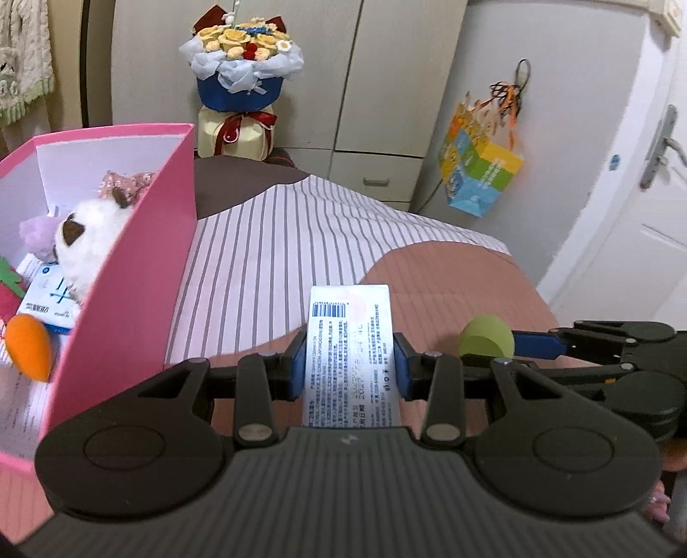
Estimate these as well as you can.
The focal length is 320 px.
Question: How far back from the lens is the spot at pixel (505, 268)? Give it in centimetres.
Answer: 38.0

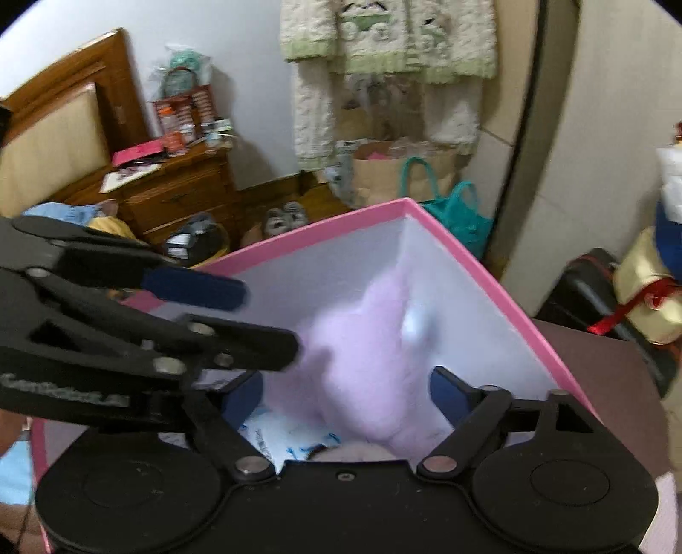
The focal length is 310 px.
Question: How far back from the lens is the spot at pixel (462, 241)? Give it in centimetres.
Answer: 83.4

